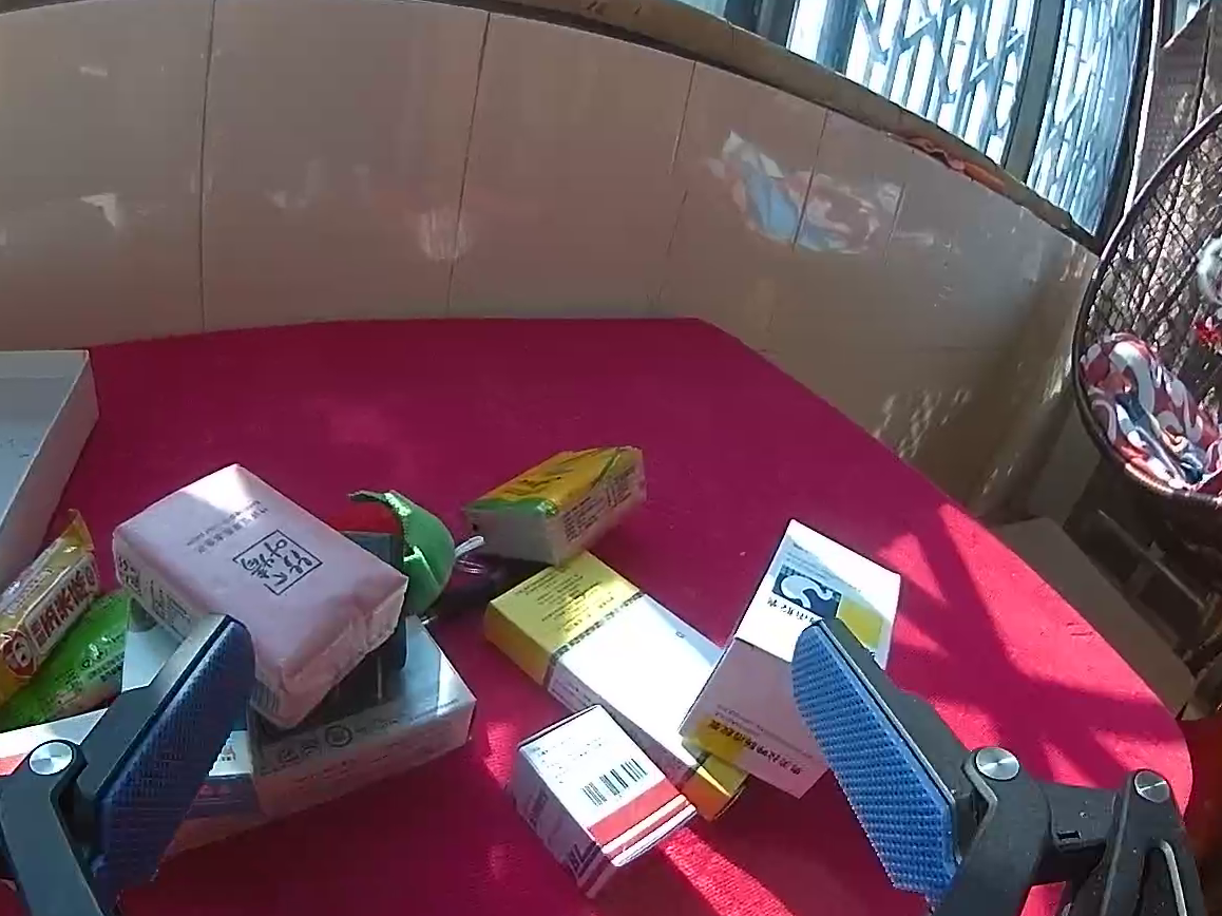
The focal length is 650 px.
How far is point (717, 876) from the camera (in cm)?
17.5
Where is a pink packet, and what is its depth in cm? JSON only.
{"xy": [256, 583], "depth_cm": 15.4}
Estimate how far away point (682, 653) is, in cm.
23.2
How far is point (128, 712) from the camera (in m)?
0.07
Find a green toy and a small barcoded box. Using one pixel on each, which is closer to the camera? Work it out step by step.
Green toy: pixel (415, 546), depth ≈ 22.7 cm
Small barcoded box: pixel (599, 799), depth ≈ 16.7 cm
Compare the depths: 16.7 < 22.7
Closer to the camera: small barcoded box
